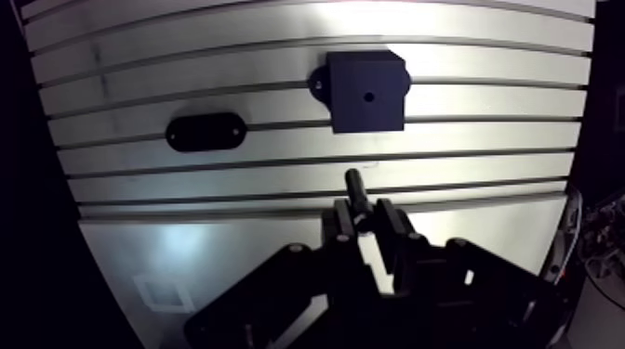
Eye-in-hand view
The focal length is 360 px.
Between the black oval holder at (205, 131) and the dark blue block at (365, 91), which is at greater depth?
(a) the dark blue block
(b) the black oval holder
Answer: (b)
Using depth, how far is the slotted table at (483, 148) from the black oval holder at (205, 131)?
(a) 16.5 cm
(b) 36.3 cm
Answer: (b)
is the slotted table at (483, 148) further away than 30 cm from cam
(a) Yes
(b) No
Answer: (a)
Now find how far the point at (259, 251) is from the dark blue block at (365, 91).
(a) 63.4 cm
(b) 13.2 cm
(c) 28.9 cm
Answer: (c)
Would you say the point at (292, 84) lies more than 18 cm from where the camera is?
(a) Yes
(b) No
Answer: (a)
